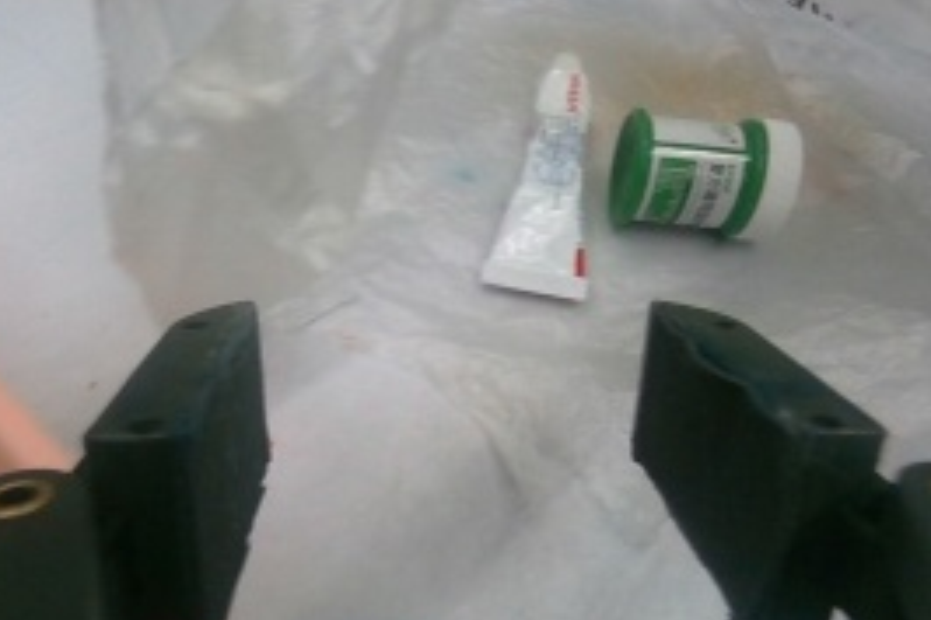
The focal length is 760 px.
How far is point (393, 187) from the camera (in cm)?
27.6
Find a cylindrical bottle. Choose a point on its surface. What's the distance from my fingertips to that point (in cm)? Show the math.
Where the fingertips would meet: at (447, 377), depth ≈ 10.8 cm
Cylindrical bottle: at (705, 173), depth ≈ 25.1 cm
Forward = object depth - fingertip depth = 25.1 - 10.8 = 14.3 cm
Right of the fingertips ≈ 9.2 cm
Down from the fingertips ≈ -7.4 cm
Distance = sqrt(forward^2 + right^2 + down^2) = sqrt(14.3^2 + 9.2^2 + (-7.4)^2) = 18.5 cm
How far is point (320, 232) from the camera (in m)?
0.260
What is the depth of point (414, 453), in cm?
21.0
